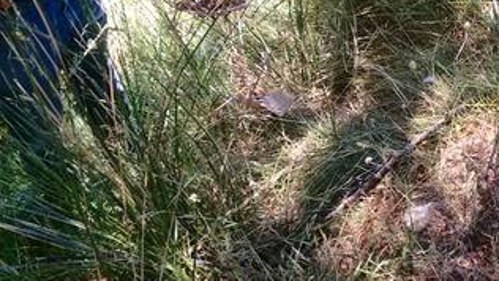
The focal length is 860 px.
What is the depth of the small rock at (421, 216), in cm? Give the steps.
Edge pixels: (404, 212), (436, 212)
Actual size ≈ 7.6 cm
Size in the image = 436 - 404 = 32 px
Depth = focal length * actual size / size in the image = 860 * 7.6 / 32 = 204.2 cm
